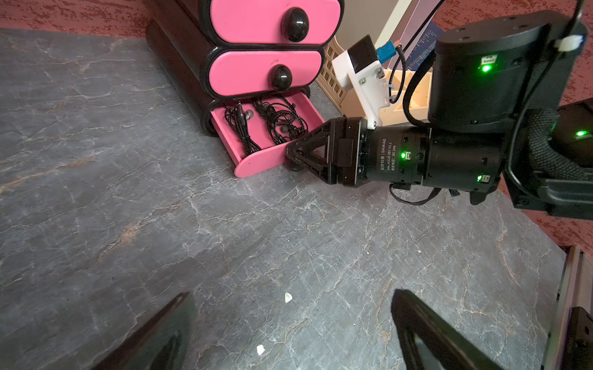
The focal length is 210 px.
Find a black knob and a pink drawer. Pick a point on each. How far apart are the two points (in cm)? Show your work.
Black knob: pixel (295, 19), depth ≈ 21.9 cm
Pink drawer: pixel (239, 70), depth ≈ 24.1 cm
Difference across the image ≈ 7.5 cm
Depth difference = 24.1 − 21.9 = 2.2 cm
Total distance = √(difference across the image² + depth difference²) = √(7.5² + 2.2²) = 7.8 cm
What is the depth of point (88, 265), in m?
0.18
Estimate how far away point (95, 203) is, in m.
0.21
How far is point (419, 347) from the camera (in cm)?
8.1
